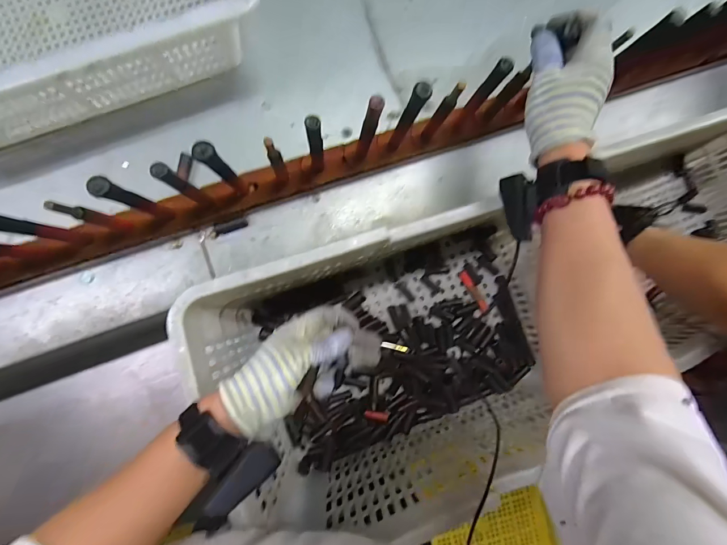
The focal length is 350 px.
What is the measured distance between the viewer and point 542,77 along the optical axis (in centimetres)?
33.4

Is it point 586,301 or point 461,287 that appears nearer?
point 586,301

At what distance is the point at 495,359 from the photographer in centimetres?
66.2

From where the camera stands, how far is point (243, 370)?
1.092 ft

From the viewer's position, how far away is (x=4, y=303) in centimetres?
44.6

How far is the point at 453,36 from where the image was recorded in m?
0.545

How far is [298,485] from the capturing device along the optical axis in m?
0.557

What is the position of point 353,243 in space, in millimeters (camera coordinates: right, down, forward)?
(-12, -33, 397)

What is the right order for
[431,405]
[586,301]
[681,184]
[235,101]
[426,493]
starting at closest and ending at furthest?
[586,301] < [426,493] < [235,101] < [431,405] < [681,184]

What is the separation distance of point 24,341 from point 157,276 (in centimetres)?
18.0

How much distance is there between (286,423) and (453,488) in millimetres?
304

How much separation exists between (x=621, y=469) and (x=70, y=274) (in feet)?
1.999

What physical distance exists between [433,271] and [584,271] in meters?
0.409

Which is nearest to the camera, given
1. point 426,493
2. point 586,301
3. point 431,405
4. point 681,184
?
point 586,301

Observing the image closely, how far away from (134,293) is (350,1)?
0.525 meters

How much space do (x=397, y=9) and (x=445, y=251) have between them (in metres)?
0.411

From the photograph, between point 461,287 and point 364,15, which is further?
point 461,287

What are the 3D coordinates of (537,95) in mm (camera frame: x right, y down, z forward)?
(170, -173, 337)

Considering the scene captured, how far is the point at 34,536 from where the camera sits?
25.9 cm

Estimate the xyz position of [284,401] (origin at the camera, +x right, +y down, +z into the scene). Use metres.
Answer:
(-0.078, 0.127, 0.341)

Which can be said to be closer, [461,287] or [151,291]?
[151,291]

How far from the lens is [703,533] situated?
16.3 cm

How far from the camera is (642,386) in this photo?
8.72 inches
